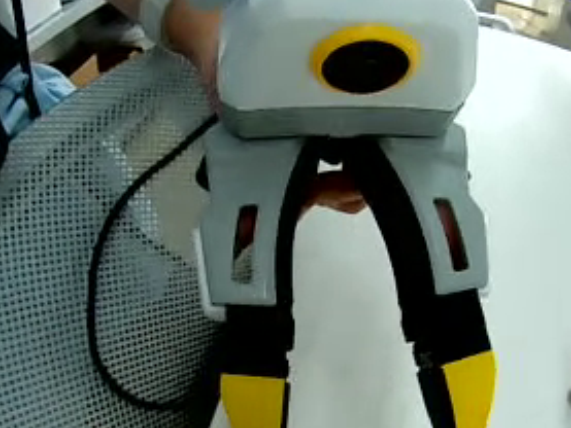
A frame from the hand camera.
[INFO] the point at (372,204)/the point at (308,23) farther from lens: the point at (372,204)
[INFO] camera range to the point at (60,289): 0.20 m
[INFO] spatial distance the point at (60,289) to the point at (308,23): 0.18 m
[INFO] deeper of the point at (357,235) and the point at (77,143): the point at (357,235)
[INFO] distance camera to the point at (44,274): 0.20 m
